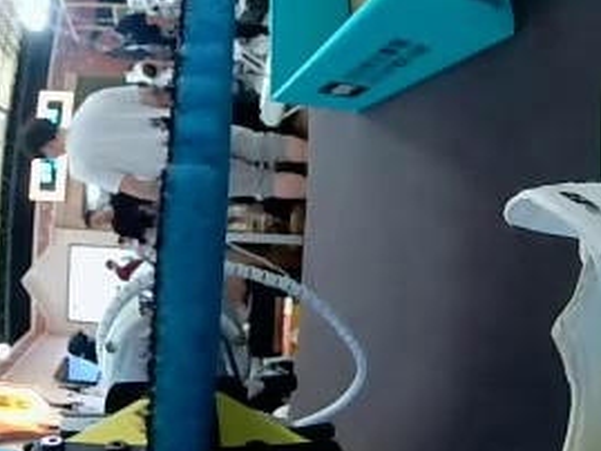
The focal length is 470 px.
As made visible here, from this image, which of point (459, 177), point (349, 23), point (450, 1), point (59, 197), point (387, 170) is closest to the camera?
point (450, 1)

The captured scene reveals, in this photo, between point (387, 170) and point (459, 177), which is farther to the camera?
point (387, 170)

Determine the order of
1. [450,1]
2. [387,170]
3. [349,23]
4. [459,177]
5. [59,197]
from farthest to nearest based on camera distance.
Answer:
[59,197] → [387,170] → [459,177] → [349,23] → [450,1]

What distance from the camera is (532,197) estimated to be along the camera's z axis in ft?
0.55

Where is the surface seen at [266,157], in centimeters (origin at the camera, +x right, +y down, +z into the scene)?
(-16.6, -34.6, 238.0)

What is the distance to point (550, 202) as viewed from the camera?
158mm

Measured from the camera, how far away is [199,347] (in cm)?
6.8

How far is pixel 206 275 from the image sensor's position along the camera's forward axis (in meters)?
0.07

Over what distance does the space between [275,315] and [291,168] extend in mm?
768

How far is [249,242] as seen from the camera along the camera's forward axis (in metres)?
2.78

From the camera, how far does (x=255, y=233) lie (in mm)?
2859

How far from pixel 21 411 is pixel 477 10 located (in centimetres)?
507.1

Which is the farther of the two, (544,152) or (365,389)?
(365,389)

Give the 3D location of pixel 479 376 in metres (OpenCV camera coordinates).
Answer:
(0.179, 0.142, 0.418)

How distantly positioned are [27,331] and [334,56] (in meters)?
7.33

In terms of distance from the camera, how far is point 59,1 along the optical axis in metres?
5.30

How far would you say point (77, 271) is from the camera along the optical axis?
594.4 cm

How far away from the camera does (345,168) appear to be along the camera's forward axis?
763mm

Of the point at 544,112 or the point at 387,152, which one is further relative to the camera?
the point at 387,152

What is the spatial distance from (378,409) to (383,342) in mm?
91

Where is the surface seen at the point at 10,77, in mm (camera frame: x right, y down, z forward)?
(-4067, -2196, 5574)

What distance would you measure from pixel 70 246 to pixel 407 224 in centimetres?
630.3

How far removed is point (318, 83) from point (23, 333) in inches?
288.75
